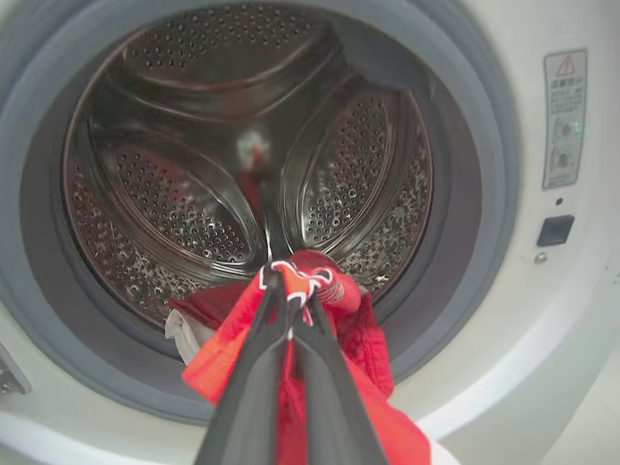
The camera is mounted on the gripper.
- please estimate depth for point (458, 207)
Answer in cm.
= 22
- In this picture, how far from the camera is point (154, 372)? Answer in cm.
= 24
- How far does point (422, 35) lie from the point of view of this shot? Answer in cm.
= 16
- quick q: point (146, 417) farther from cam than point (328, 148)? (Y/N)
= N
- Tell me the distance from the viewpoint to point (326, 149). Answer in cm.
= 53
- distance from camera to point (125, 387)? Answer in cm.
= 23
